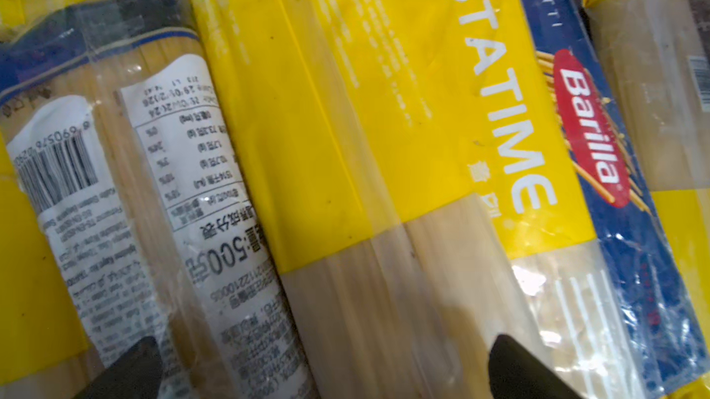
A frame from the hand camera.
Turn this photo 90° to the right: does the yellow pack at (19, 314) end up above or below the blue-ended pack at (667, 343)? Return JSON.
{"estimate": "above"}

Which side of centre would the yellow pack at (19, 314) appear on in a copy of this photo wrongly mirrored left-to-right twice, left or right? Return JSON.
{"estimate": "left"}

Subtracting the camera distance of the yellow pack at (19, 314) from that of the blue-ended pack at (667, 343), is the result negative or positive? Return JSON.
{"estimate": "positive"}

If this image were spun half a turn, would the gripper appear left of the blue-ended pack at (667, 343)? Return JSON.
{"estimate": "no"}

